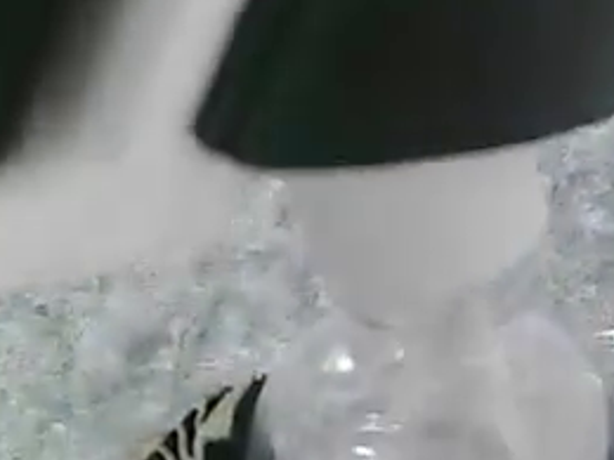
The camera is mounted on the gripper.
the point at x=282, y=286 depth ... 27.9 cm.
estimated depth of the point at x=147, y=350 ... 27.2 cm.
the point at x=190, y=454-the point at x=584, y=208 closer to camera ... The point at x=190, y=454.
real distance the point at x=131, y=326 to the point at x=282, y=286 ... 3.8 cm.
